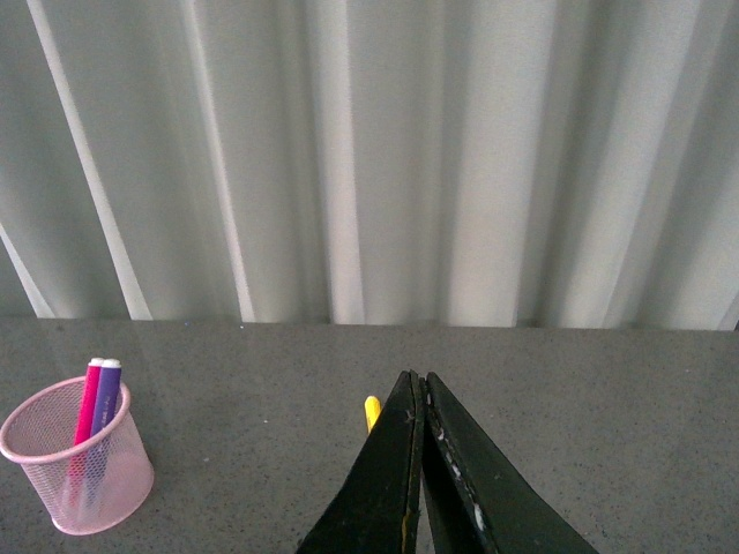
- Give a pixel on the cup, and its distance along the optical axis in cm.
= (77, 471), 33 cm
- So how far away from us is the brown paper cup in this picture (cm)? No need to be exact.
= not visible
